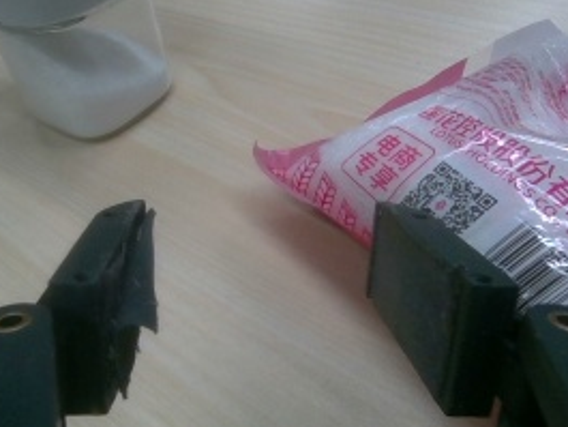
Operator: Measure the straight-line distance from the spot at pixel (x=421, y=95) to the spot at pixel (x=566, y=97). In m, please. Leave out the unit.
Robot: 0.065
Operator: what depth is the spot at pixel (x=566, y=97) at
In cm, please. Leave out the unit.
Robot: 20.4
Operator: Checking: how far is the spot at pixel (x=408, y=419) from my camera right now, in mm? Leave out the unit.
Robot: 149
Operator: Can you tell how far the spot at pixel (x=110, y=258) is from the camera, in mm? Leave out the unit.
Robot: 74
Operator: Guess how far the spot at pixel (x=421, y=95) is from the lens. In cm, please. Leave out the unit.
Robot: 18.4
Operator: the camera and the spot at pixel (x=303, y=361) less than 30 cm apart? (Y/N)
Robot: Y.
